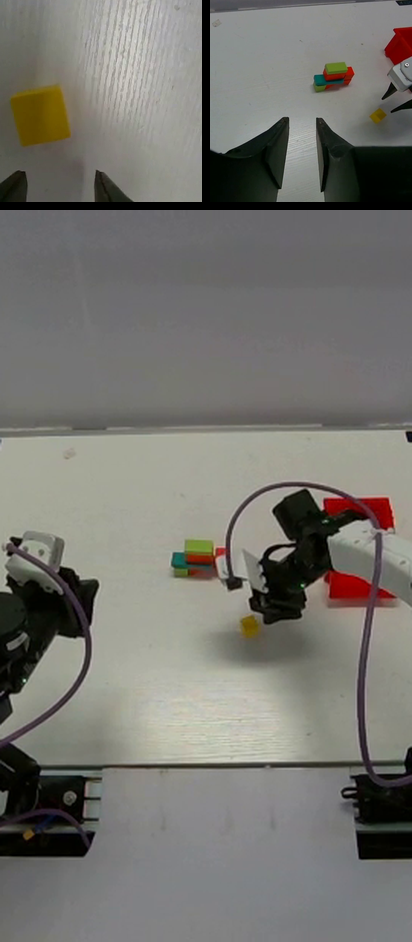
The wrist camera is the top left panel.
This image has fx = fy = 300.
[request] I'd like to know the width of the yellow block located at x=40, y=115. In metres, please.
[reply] 0.025 m
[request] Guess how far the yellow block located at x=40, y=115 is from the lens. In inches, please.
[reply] 5.7 in
